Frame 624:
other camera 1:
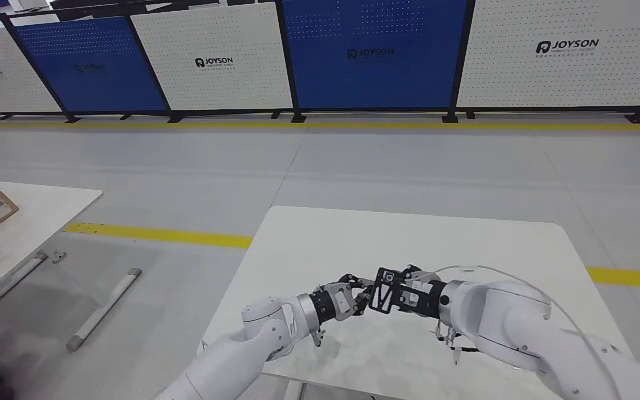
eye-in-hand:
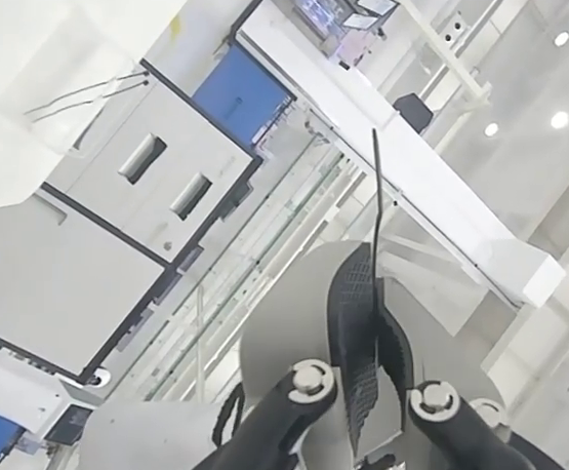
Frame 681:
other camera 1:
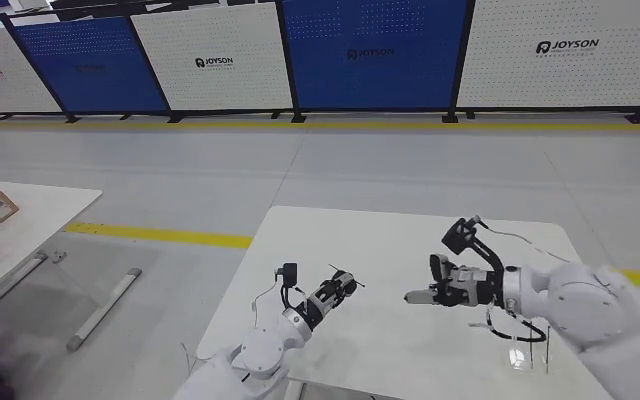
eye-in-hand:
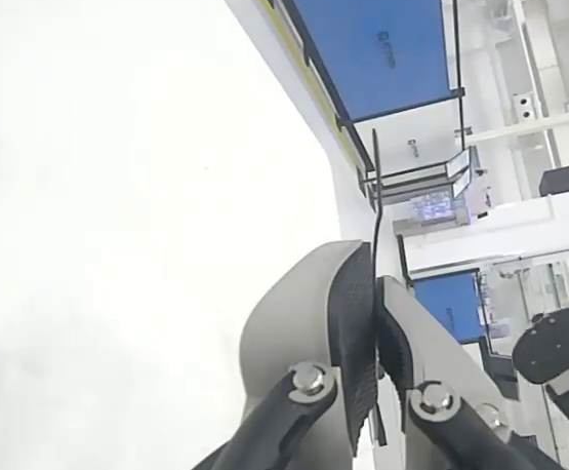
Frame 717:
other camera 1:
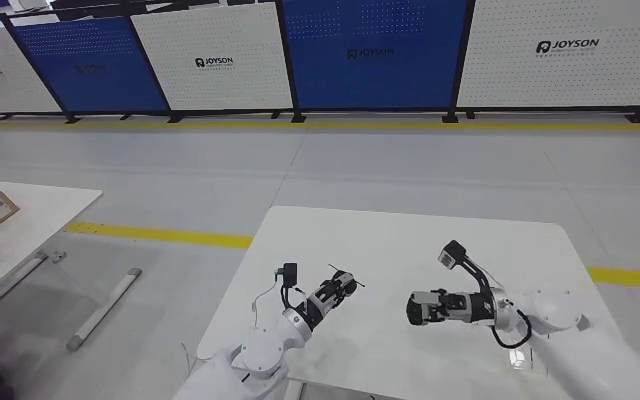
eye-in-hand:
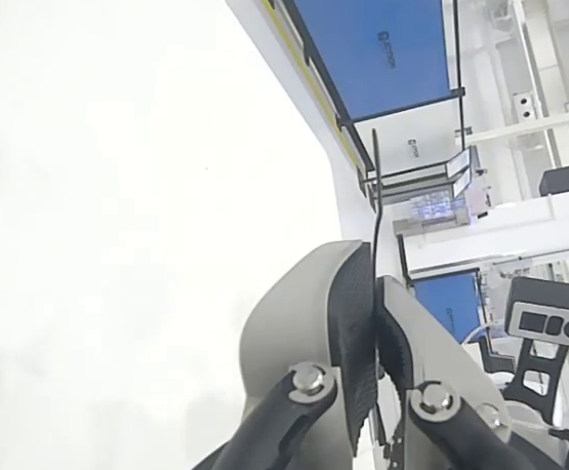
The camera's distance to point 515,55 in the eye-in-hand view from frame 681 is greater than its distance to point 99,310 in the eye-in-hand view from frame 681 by 16.0 ft.
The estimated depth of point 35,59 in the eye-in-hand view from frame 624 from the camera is 1.3 ft.
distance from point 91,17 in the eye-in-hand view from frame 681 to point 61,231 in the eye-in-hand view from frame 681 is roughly 0.5 ft
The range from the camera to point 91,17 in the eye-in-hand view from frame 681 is 1.0 ft.
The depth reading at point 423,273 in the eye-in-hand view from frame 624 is 16.1 ft.
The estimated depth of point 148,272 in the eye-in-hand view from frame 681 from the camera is 1.0 ft.
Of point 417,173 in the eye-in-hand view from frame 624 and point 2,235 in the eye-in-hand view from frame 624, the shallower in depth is point 2,235 in the eye-in-hand view from frame 624.
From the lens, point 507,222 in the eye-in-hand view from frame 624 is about 14.0 ft away.
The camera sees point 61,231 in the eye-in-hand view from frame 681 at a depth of 0.8 ft.
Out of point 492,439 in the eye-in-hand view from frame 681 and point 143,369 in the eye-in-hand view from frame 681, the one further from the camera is point 143,369 in the eye-in-hand view from frame 681.
